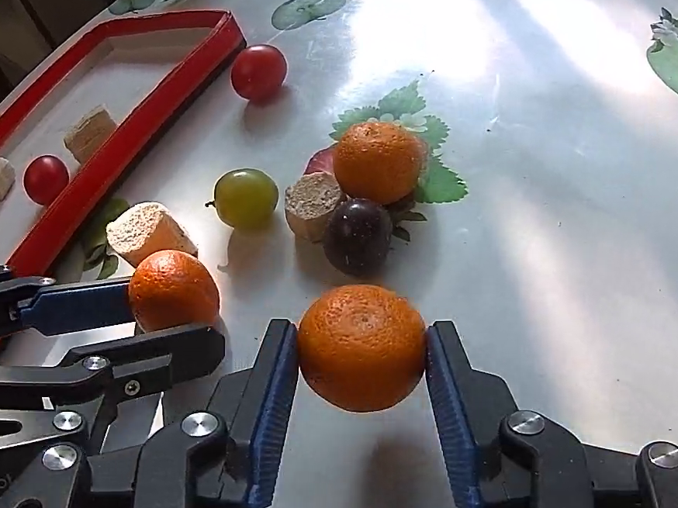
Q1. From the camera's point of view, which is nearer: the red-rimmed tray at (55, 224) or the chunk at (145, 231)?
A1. chunk

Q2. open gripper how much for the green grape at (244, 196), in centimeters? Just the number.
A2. 2.7

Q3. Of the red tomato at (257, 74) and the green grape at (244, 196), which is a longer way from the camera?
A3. red tomato

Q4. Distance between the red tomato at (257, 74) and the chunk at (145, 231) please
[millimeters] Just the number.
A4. 115

